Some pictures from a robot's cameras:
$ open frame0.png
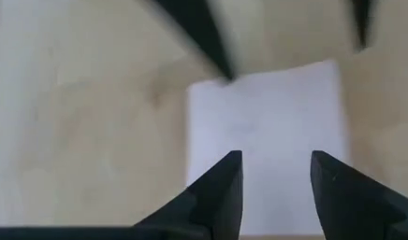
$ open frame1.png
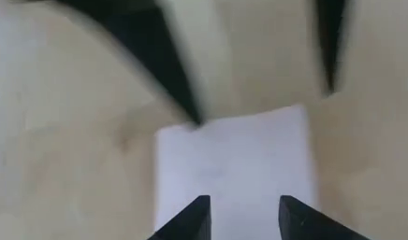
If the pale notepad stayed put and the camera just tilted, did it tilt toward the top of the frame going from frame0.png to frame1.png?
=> yes
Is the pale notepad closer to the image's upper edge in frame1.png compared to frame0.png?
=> no
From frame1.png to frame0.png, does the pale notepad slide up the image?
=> yes
